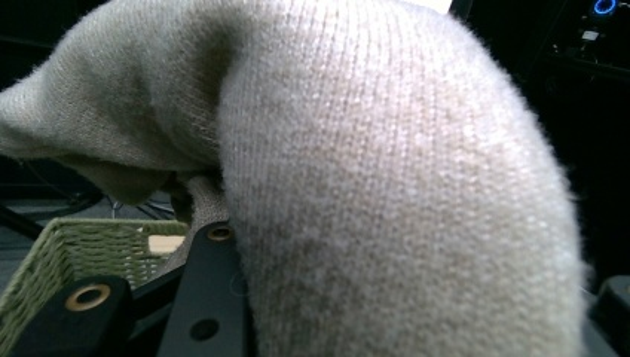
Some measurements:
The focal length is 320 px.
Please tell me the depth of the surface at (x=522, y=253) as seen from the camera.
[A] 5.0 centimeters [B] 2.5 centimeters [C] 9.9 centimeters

A

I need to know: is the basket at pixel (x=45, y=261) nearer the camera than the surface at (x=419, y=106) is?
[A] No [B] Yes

A

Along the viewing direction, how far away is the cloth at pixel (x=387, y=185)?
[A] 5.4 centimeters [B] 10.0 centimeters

A

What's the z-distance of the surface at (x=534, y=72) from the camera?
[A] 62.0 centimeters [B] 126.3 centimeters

B

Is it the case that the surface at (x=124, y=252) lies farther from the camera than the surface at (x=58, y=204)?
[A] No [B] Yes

A

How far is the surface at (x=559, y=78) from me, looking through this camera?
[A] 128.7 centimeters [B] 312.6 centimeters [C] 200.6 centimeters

A

